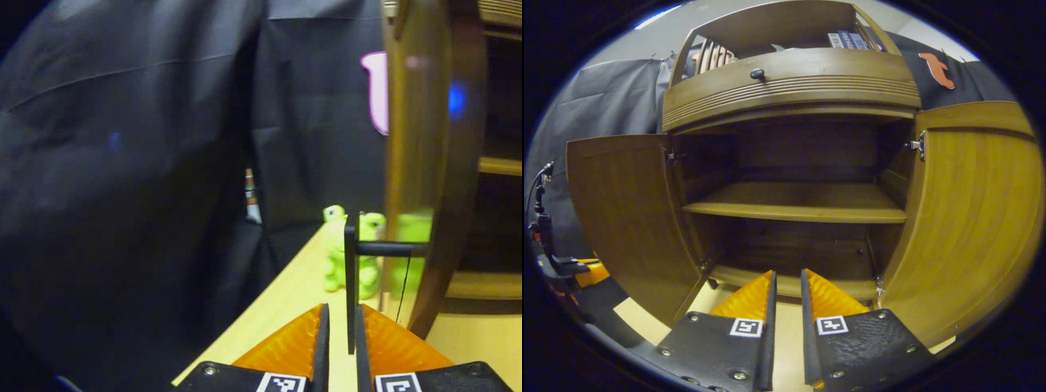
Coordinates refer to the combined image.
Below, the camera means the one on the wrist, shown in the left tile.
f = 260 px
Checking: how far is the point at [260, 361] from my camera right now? I'd estimate 8.1cm.
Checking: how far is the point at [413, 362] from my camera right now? I'd estimate 6.0cm.
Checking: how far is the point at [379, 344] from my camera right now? I'd estimate 7.7cm.
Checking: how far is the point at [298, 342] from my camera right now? I'd estimate 9.2cm.
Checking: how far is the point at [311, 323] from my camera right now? I'd estimate 10.9cm.
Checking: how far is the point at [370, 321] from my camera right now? I'd estimate 9.8cm.
